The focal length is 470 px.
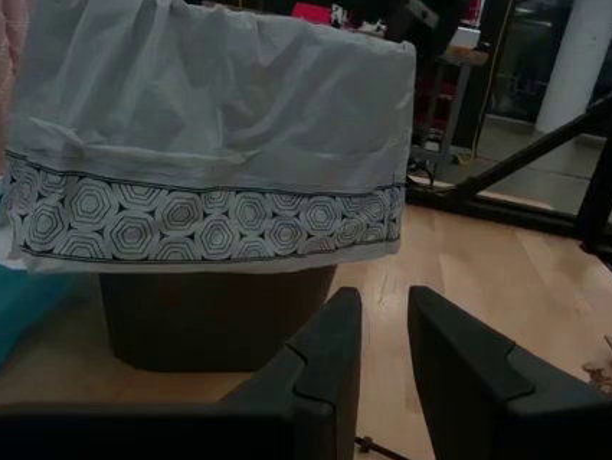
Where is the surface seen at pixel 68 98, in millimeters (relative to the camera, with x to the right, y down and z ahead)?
(-107, -59, 220)

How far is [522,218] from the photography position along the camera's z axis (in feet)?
2.439

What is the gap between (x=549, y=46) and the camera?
15.279 feet

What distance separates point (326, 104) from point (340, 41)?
32 mm

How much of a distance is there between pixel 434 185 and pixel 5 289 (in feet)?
2.237

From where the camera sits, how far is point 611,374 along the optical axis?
391 mm

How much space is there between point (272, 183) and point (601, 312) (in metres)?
0.461

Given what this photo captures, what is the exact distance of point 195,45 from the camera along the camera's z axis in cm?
22.1

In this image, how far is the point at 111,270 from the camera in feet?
0.732

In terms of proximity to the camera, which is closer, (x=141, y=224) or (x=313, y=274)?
(x=141, y=224)

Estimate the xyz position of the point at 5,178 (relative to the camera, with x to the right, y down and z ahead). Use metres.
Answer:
(-0.139, -0.024, 0.228)

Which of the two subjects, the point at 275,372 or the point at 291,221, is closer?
the point at 275,372

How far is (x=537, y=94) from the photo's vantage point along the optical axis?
4.828m

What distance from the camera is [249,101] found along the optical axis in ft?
0.756

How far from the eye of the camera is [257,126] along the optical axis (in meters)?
0.234

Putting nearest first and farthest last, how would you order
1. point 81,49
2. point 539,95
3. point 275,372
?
point 275,372 → point 81,49 → point 539,95

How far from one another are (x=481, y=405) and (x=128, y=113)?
8.07 inches

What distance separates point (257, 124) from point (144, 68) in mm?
56

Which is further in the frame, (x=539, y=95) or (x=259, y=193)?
(x=539, y=95)

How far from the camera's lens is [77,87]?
21.9 centimetres

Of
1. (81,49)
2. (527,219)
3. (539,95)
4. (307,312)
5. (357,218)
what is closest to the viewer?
(81,49)

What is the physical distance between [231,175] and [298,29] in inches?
3.07

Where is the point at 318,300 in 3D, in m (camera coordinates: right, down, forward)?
(0.010, 0.052, 0.342)
